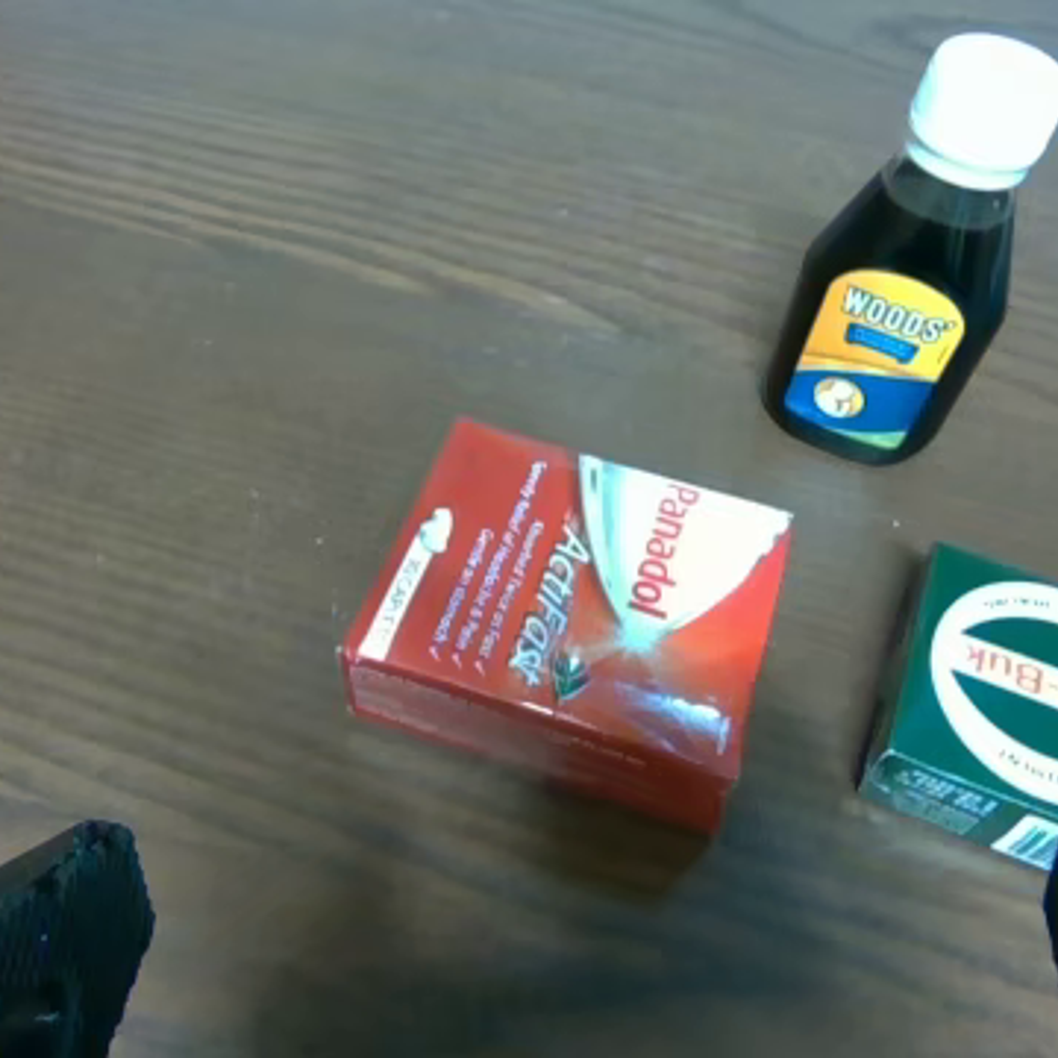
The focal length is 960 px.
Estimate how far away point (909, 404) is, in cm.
26.0
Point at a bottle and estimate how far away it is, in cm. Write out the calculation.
Pixel: (897, 304)
Endpoints: (846, 207), (1006, 287)
Size in pixels = √((1006 − 846)² + (287 − 207)²) = 179 px
Actual size ≈ 4.4 cm
Distance = focal length × actual size / size in pixels = 960 × 4.4 / 179 = 23.6 cm
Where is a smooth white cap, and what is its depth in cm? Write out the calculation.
Pixel: (994, 86)
Endpoints: (923, 80), (1046, 142)
Size in pixels = √((1046 − 923)² + (142 − 80)²) = 138 px
Actual size ≈ 3.0 cm
Distance = focal length × actual size / size in pixels = 960 × 3.0 / 138 = 20.9 cm
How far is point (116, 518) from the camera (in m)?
0.248
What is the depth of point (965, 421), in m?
0.298
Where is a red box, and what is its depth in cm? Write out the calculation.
Pixel: (556, 636)
Endpoints: (391, 554), (753, 675)
Size in pixels = √((753 − 391)² + (675 − 554)²) = 382 px
Actual size ≈ 8.3 cm
Distance = focal length × actual size / size in pixels = 960 × 8.3 / 382 = 20.9 cm
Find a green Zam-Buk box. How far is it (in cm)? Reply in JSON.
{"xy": [1033, 733], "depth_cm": 20.7}
